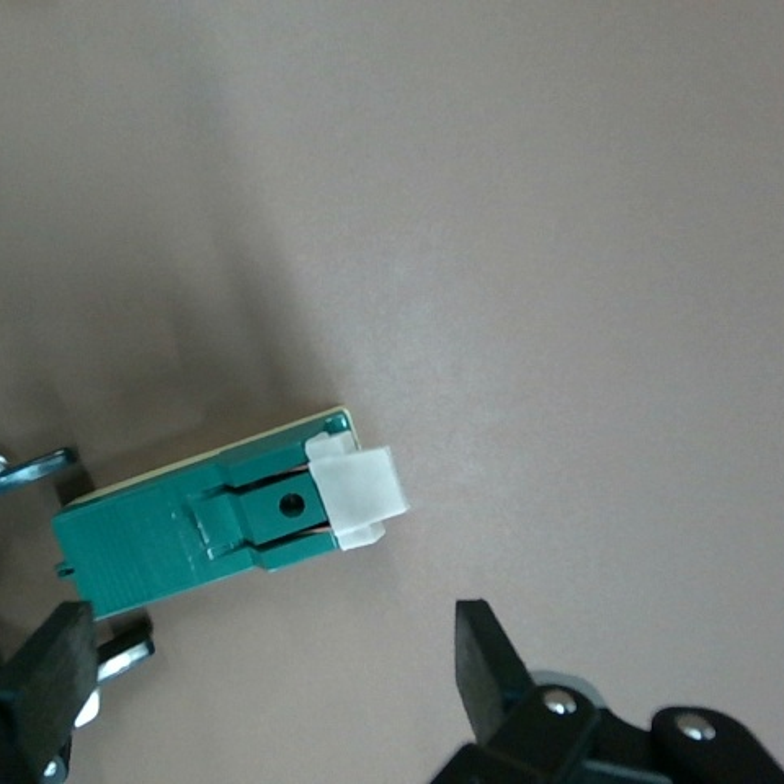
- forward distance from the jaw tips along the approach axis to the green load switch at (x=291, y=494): 2.5 inches.
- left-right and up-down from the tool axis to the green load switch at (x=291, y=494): 0.1 inches to the right; 0.7 inches up.
